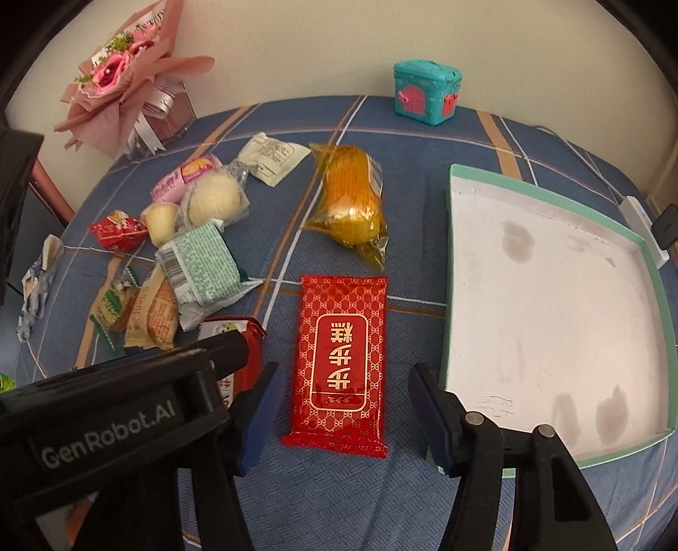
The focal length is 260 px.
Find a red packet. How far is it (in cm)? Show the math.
Pixel: (337, 381)
Edge pixels: (296, 365), (383, 367)
Span in the image = sqrt((383 - 296)**2 + (367 - 365)**2) = 87 px
True span ~ 5.2 cm
Depth = focal length * true span / span in the image = 260 * 5.2 / 87 = 15.5 cm
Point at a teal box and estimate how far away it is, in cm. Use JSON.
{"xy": [427, 87], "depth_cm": 23.7}
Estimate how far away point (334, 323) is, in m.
0.16
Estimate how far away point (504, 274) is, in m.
0.17
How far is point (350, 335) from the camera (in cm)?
15.9
